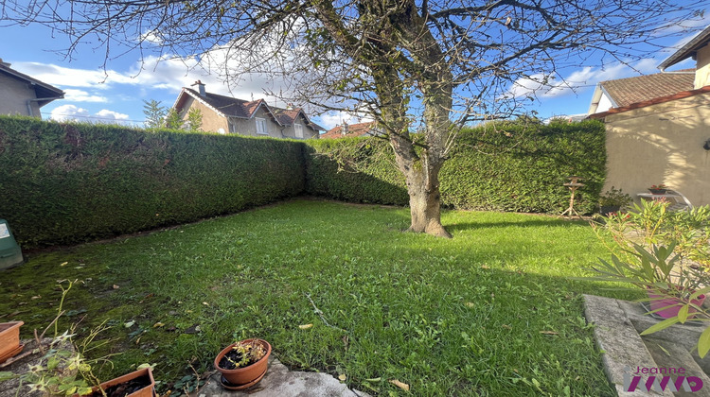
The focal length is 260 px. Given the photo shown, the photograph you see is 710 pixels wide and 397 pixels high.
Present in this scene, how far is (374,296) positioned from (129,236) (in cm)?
612

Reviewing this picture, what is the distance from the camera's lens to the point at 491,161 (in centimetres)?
743

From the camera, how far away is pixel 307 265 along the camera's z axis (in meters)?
3.66

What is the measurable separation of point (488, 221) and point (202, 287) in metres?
6.08

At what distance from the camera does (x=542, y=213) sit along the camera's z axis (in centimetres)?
721

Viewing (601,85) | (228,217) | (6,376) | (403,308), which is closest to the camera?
(6,376)

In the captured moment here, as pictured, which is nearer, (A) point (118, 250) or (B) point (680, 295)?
(B) point (680, 295)

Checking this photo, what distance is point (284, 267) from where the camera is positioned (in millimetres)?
3650

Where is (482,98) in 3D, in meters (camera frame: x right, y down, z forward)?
(1.62, -1.27, 3.29)

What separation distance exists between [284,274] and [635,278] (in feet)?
10.5

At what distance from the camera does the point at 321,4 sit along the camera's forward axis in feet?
11.6

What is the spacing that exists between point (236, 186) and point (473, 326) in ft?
26.4

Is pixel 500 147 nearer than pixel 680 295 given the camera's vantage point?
No

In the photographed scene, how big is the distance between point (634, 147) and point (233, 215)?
11.2m

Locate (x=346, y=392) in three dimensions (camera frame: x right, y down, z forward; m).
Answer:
(-0.06, 1.22, 1.62)

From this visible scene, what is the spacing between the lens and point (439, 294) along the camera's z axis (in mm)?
2711

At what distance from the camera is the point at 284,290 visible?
295 cm

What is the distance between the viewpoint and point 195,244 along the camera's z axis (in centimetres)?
493

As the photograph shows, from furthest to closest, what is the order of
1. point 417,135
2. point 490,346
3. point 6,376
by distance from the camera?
point 417,135 → point 490,346 → point 6,376

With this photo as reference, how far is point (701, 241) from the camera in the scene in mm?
2043

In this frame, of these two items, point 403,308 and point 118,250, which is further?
point 118,250

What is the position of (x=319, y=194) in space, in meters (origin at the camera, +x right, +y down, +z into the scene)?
(-1.53, -0.18, 11.09)

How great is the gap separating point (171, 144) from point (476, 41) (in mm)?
7148
